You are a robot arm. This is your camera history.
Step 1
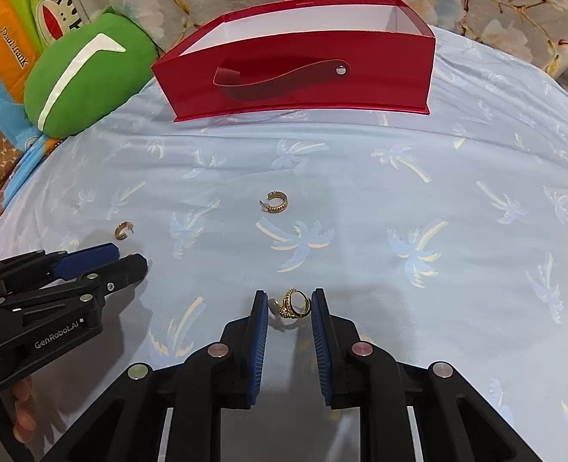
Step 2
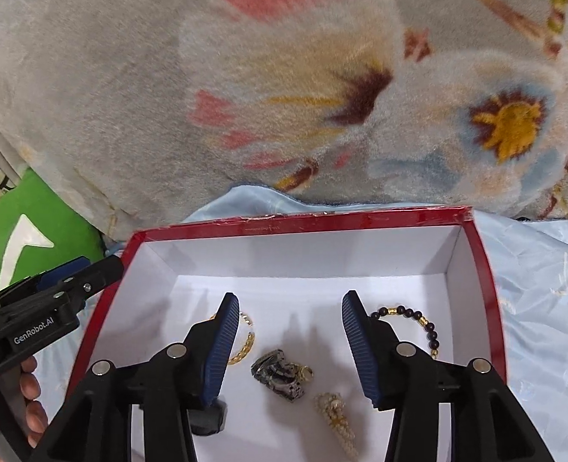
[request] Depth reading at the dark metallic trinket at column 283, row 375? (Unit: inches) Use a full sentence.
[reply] The dark metallic trinket at column 283, row 375 lies at roughly 7.9 inches from the camera.
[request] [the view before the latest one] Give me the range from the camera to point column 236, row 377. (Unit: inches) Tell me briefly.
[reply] Point column 236, row 377 sits 2.7 inches from the camera.
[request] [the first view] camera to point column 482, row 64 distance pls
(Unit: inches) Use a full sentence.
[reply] The range from the camera to point column 482, row 64 is 10.9 inches.
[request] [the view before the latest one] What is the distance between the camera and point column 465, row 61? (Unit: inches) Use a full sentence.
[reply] The estimated depth of point column 465, row 61 from the camera is 11.4 inches.
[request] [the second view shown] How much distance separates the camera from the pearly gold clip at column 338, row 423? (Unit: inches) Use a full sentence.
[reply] From where the picture was taken, the pearly gold clip at column 338, row 423 is about 6.4 inches away.
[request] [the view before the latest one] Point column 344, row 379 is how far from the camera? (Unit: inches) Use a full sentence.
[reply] The range from the camera to point column 344, row 379 is 2.5 inches.
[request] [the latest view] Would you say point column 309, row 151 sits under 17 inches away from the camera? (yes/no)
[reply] yes
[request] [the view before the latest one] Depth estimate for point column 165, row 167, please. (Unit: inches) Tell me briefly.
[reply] The scene depth at point column 165, row 167 is 9.8 inches.
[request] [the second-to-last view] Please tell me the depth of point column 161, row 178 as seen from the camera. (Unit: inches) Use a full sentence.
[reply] The estimated depth of point column 161, row 178 from the camera is 9.4 inches.
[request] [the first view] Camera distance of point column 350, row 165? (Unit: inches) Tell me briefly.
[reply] The depth of point column 350, row 165 is 8.0 inches.
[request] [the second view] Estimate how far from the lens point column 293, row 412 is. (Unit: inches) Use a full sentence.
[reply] Point column 293, row 412 has a depth from the camera of 7.1 inches.
